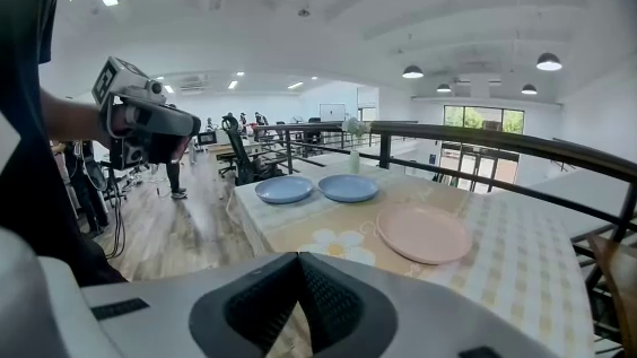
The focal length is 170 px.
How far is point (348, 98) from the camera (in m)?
5.461
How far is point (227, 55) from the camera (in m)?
2.801
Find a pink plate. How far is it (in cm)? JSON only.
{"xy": [424, 234], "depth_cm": 37.6}
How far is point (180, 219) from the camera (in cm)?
188.8
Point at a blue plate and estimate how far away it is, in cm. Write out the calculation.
Location: (281, 189)
Edge pixels: (255, 190), (312, 190)
Size in the image = 312 - 255 = 57 px
Actual size: about 24.2 cm
Distance from the camera = focal length * actual size / size in the image = 170 * 24.2 / 57 = 72.2 cm
